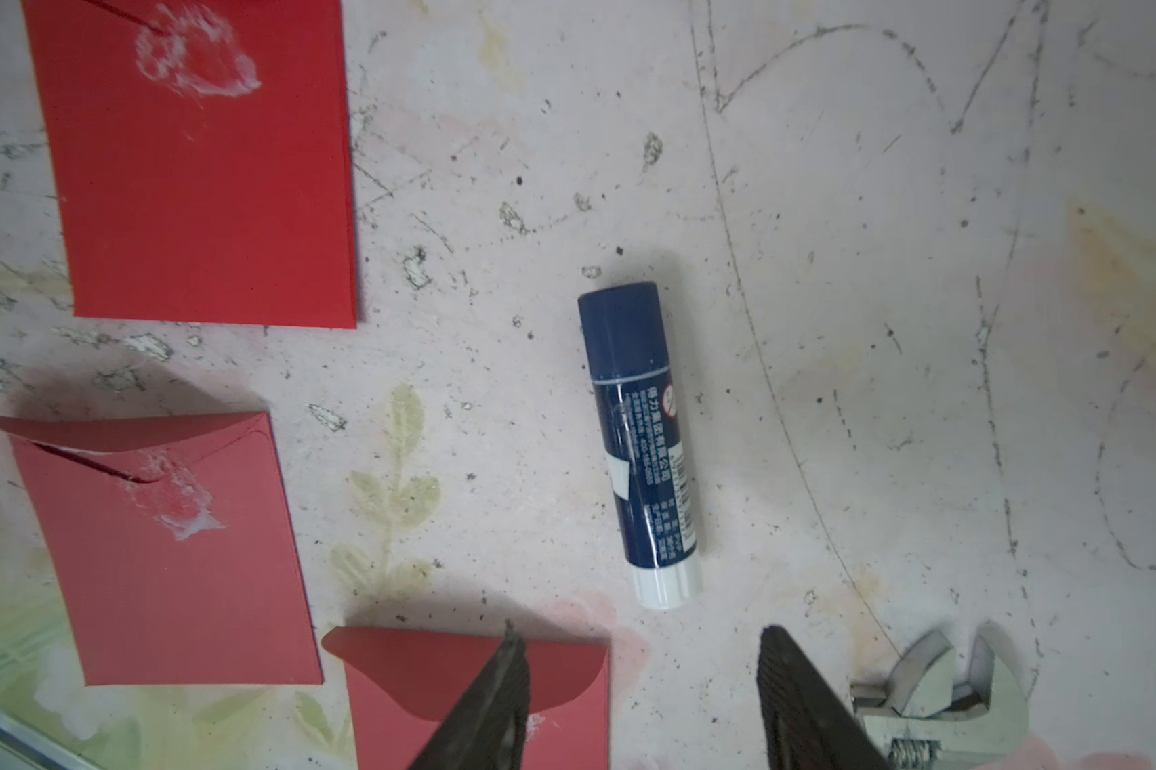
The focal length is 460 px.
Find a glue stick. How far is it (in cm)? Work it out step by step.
Position in the image: (637, 443)
Edge pixels: (614, 286), (675, 608)
Size in the image = sqrt((675 - 614)^2 + (608 - 286)^2) = 328 px
Real size ≈ 9.7 cm
Depth = focal length * real size / size in the image = 460 * 9.7 / 328 = 13.6 cm
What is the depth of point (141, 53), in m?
0.15
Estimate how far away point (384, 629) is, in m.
0.18
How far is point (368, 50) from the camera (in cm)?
14.7
